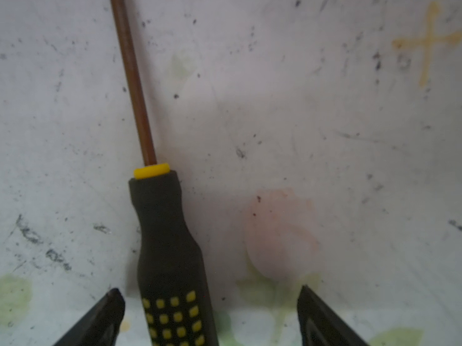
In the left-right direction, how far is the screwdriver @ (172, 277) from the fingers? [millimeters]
13 millimeters left

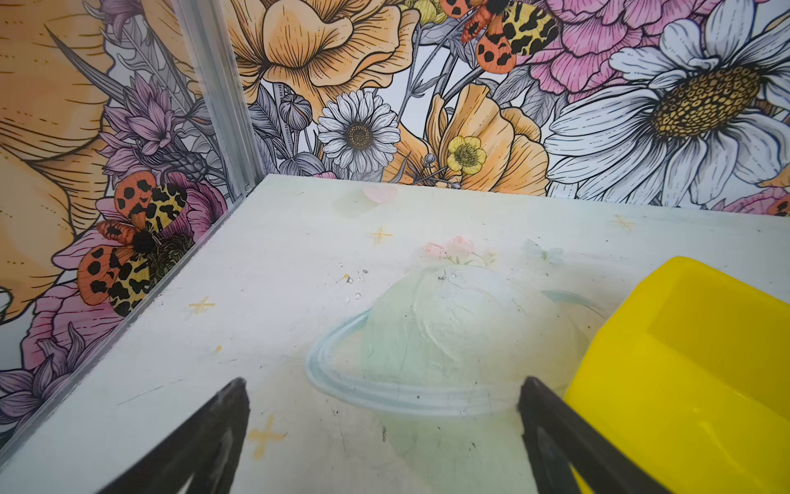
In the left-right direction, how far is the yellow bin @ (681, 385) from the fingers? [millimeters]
229 millimeters right

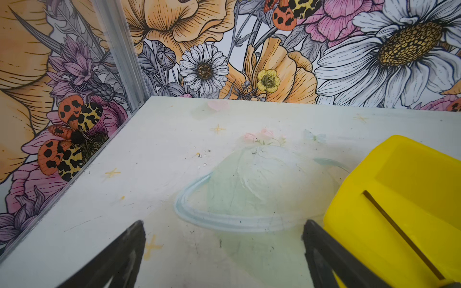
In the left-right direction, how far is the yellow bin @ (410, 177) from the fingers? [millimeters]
240 millimeters right

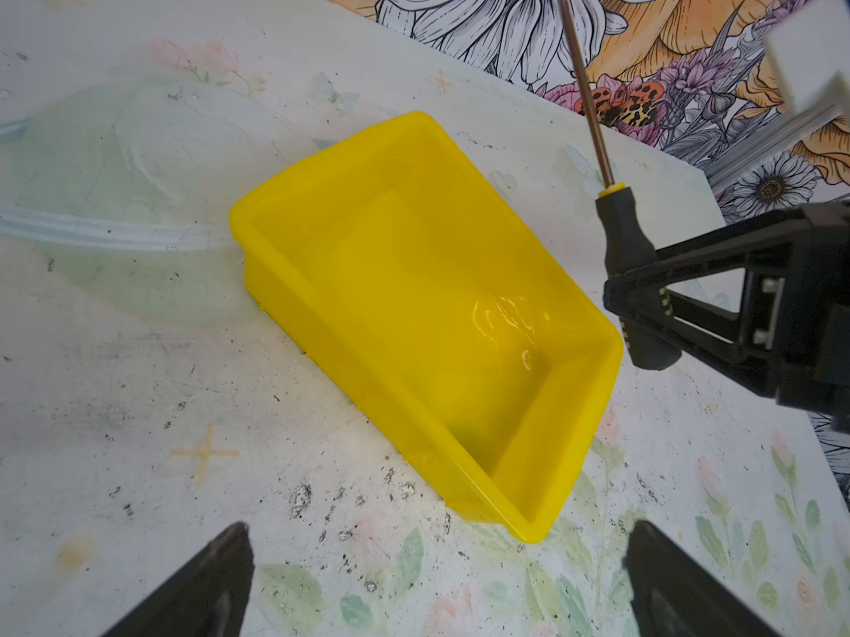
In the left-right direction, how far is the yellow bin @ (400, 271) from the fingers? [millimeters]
33 millimeters left

